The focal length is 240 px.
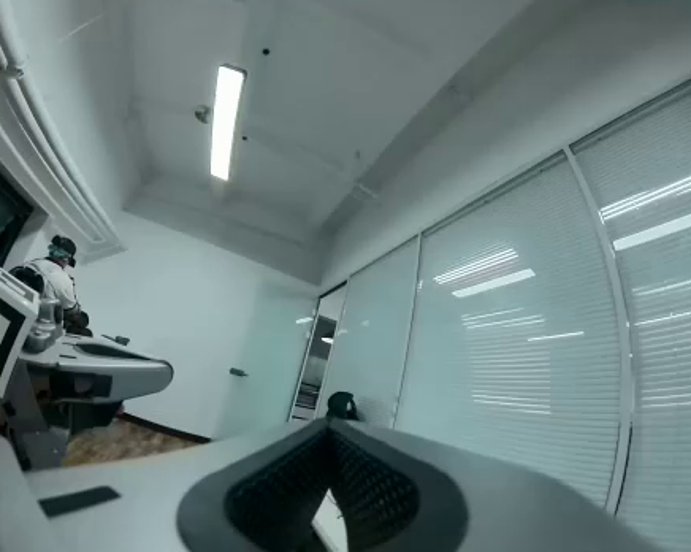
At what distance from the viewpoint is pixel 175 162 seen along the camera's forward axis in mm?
2718

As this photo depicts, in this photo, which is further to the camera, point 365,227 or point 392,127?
point 365,227

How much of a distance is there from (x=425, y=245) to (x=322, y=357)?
2297mm

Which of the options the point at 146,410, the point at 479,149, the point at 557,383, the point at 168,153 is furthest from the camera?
the point at 168,153

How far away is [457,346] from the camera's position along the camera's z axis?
115.3cm

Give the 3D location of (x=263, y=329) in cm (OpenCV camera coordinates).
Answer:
(-109.6, 69.8, 304.8)

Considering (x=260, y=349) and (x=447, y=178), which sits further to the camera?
(x=260, y=349)

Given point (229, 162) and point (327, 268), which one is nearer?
point (229, 162)

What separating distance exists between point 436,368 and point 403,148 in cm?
231.7

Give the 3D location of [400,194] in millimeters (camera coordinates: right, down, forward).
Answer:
(570, -863, 2459)

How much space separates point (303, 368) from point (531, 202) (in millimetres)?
3085

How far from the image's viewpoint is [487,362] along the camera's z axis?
966 mm

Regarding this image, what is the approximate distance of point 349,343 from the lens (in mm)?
2184

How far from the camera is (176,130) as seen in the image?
7.549 ft

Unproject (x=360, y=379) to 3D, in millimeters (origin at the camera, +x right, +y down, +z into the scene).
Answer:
(121, 815, 1770)

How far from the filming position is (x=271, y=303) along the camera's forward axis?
3204mm

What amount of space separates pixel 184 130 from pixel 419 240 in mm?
2863

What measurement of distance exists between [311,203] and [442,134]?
191.7cm

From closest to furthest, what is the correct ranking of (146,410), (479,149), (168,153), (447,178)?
(479,149)
(447,178)
(146,410)
(168,153)

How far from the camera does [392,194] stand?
8.606 feet

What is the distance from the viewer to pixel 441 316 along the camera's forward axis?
53.00 inches

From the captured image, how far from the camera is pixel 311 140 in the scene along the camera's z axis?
2454 mm

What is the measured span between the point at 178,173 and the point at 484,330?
12.895ft
